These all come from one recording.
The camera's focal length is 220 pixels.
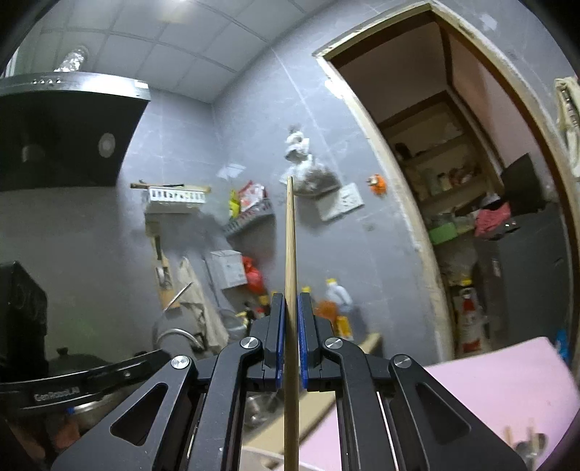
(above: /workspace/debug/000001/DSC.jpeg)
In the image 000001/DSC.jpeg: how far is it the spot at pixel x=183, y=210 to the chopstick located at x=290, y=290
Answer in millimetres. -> 872 mm
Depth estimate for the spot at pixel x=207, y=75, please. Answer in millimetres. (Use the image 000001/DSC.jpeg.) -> 1041 mm
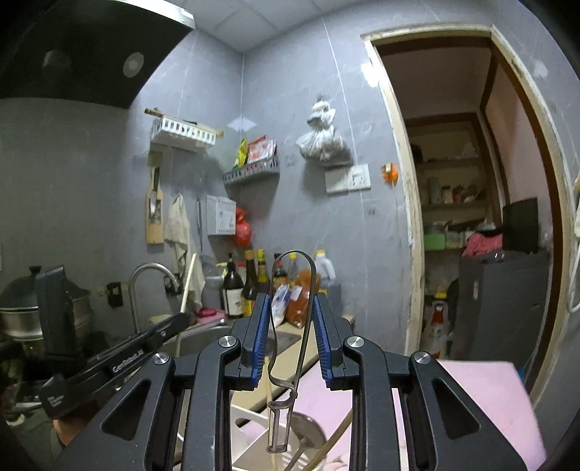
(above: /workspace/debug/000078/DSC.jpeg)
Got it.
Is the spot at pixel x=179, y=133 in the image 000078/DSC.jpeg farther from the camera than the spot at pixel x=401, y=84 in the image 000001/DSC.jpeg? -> no
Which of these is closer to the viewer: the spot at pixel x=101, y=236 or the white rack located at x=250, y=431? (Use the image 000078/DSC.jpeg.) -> the white rack located at x=250, y=431
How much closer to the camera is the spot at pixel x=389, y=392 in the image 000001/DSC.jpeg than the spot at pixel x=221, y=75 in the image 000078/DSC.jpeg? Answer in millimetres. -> 895 mm
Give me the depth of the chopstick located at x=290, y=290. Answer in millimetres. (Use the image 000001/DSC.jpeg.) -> 130 mm
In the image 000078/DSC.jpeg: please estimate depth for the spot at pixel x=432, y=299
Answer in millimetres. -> 1527 mm
